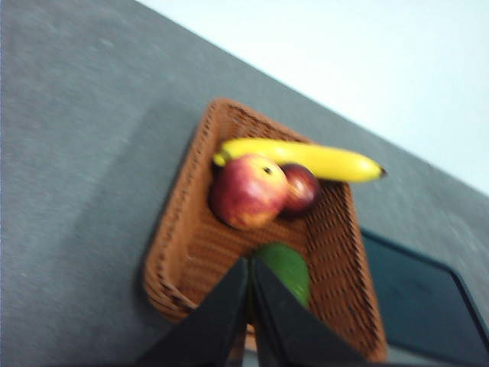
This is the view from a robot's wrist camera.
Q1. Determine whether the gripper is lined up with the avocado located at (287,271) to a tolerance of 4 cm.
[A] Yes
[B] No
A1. [B]

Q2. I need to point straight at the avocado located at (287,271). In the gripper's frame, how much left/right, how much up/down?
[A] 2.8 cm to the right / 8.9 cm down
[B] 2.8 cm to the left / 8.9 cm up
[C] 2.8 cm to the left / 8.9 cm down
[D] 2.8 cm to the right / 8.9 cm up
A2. [A]

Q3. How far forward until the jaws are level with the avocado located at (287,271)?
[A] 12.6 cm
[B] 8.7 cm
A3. [A]

